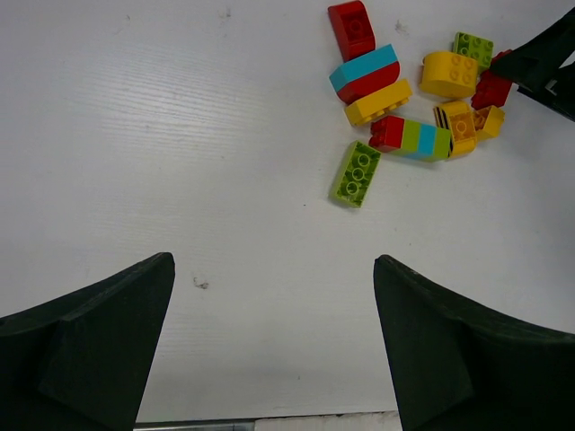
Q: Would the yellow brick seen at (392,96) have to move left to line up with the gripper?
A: yes
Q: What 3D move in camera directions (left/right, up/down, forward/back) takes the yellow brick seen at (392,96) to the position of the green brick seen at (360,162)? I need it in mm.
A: left by 29 mm, down by 64 mm, forward by 16 mm
